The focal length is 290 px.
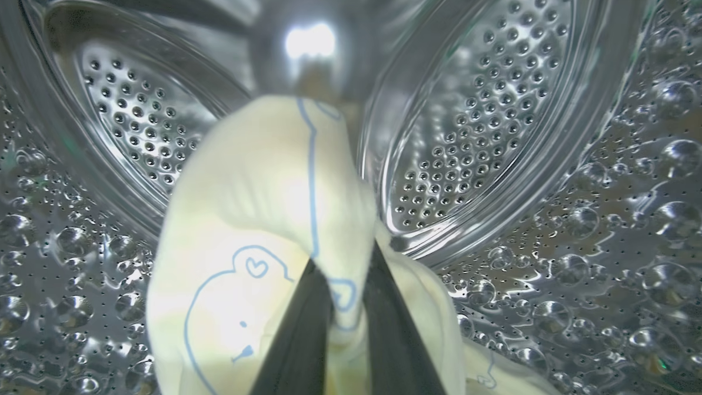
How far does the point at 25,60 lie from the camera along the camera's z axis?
0.219m

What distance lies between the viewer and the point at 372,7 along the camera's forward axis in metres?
0.220

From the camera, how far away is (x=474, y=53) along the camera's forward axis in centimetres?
24.3

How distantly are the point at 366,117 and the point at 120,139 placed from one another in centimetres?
24.2

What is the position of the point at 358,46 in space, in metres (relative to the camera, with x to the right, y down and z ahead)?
(0.006, -0.125, 0.235)

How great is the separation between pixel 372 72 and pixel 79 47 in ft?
0.838

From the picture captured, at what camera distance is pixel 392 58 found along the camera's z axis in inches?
9.43

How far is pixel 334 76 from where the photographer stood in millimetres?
251

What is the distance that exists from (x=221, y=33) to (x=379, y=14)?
0.427 feet

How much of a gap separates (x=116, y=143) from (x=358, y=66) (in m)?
0.246

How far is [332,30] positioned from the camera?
0.228 metres

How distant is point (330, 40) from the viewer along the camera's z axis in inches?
9.16

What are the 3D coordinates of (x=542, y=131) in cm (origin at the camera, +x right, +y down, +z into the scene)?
(17.9, -6.2, 27.0)

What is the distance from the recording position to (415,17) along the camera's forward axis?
0.735 feet
